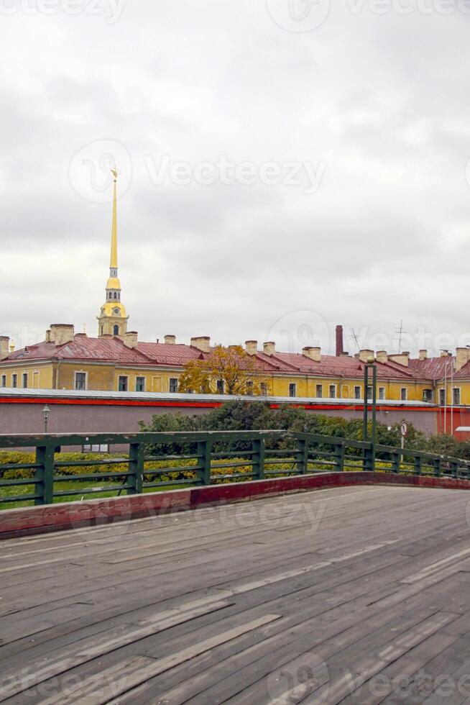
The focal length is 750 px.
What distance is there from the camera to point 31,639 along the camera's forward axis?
5.30m

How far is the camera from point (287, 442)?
27422mm

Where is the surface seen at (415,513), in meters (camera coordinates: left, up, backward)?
(-3.05, -2.72, -12.66)

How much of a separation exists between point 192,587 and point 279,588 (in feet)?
2.62

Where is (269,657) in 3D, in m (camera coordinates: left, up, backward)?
(-0.23, -2.05, -5.01)

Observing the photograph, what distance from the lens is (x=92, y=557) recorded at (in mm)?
8062

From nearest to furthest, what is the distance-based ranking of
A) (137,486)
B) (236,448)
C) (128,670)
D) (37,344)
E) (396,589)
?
(128,670), (396,589), (137,486), (236,448), (37,344)

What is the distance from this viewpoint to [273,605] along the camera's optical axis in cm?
631

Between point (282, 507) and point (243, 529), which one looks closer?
point (243, 529)

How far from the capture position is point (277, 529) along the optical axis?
33.9 feet

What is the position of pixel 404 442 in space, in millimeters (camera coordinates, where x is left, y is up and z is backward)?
(-9181, -4893, -40500)

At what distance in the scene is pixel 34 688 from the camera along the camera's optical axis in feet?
14.7

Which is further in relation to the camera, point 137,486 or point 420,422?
point 420,422

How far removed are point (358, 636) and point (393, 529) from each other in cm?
542

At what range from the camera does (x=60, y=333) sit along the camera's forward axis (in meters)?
70.9

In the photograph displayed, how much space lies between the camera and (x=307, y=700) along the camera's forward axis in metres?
4.40

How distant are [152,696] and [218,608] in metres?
1.82

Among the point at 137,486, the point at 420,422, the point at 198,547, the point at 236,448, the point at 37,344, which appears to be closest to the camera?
the point at 198,547

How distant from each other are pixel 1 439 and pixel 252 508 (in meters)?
4.74

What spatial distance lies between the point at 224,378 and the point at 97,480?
133ft

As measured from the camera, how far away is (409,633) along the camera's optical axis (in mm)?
5656

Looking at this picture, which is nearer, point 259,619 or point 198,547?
point 259,619

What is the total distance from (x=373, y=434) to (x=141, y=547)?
671 inches
